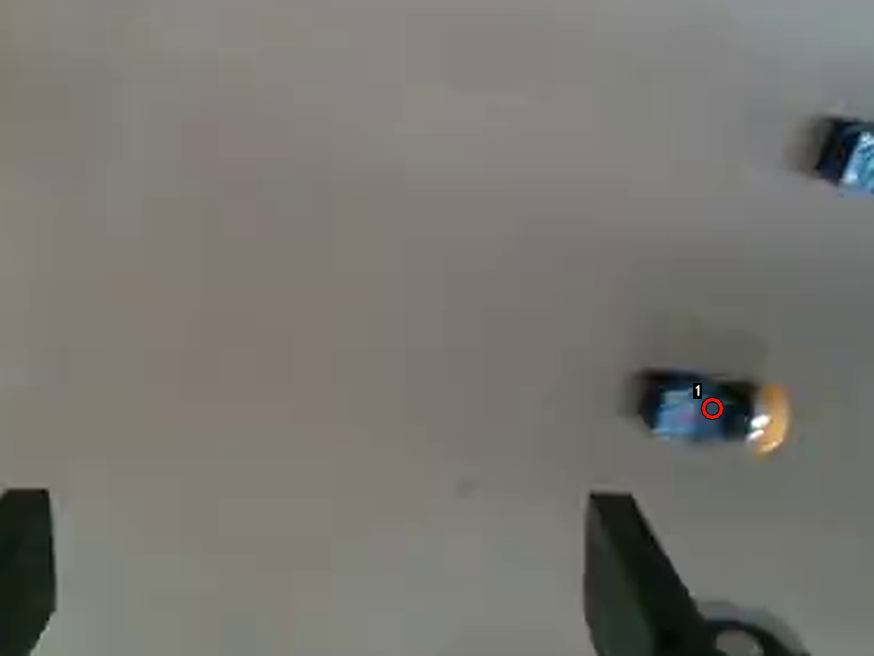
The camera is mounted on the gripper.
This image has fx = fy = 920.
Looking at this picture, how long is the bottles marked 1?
9.9 cm
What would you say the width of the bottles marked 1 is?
3.9 cm
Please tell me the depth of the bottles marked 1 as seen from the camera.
54.0 cm
